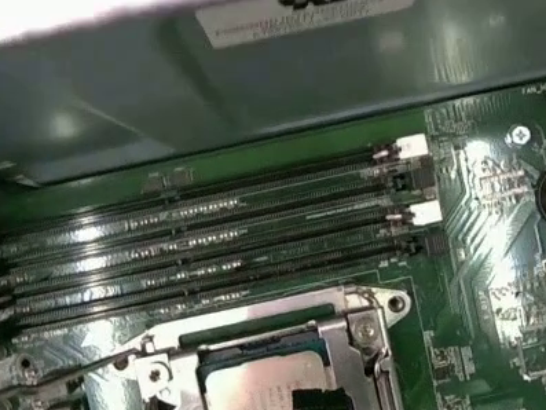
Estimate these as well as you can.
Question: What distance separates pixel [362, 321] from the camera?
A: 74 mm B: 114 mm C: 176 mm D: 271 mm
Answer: C

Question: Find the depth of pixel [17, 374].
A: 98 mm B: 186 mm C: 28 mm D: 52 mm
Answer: B

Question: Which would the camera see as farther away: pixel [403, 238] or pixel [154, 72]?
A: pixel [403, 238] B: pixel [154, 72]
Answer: A

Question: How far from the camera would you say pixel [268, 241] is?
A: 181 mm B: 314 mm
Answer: A

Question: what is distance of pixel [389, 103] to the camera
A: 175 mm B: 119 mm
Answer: A

